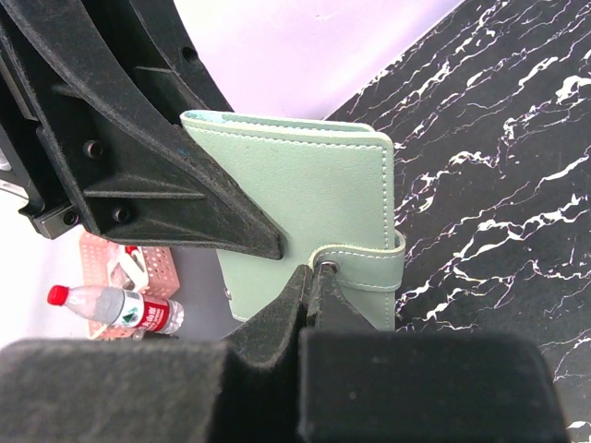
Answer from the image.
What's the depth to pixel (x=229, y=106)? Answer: roughly 163 mm
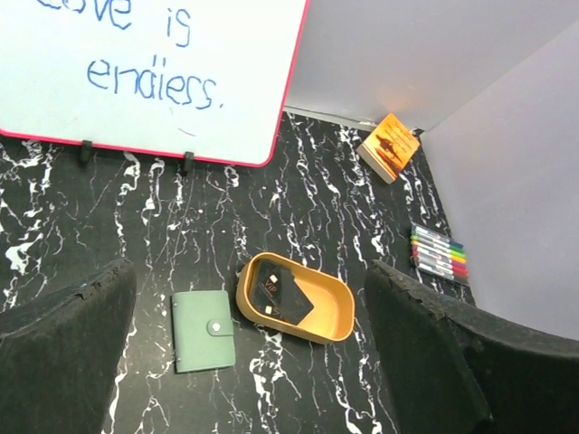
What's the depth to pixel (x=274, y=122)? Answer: roughly 659 mm
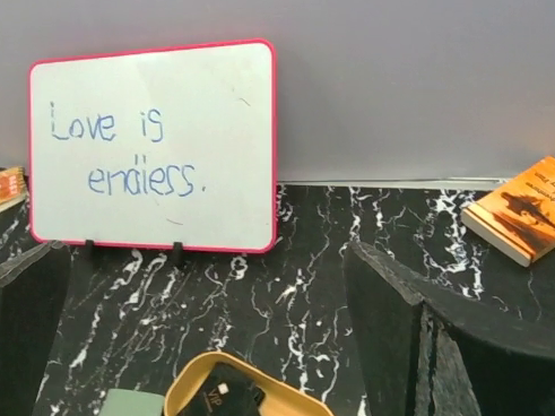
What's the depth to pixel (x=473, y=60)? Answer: roughly 668 mm
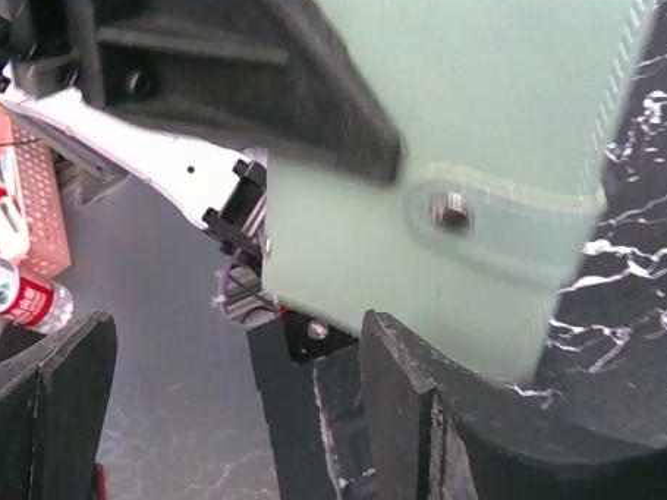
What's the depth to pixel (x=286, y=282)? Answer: roughly 188 mm
